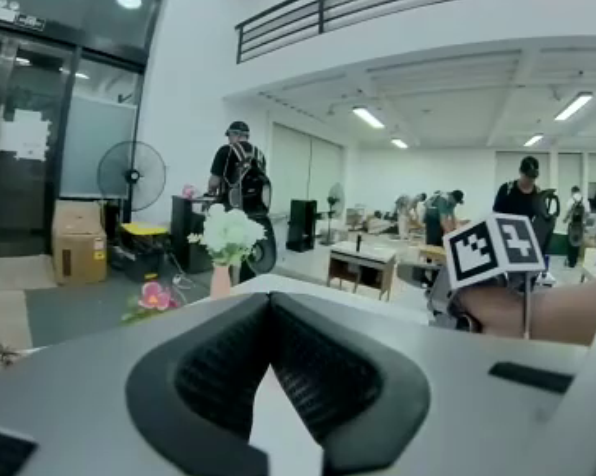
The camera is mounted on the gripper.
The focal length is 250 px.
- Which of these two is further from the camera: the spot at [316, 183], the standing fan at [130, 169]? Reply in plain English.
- The farther one is the spot at [316, 183].
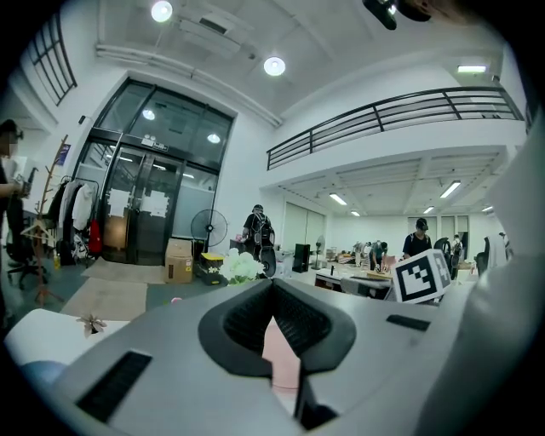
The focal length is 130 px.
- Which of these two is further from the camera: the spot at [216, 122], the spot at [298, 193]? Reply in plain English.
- The farther one is the spot at [298, 193].
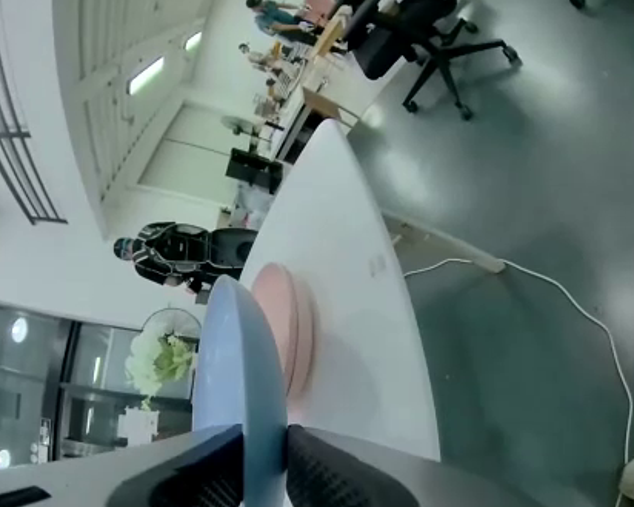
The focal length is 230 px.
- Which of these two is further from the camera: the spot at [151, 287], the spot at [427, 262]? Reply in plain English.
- The farther one is the spot at [151, 287].
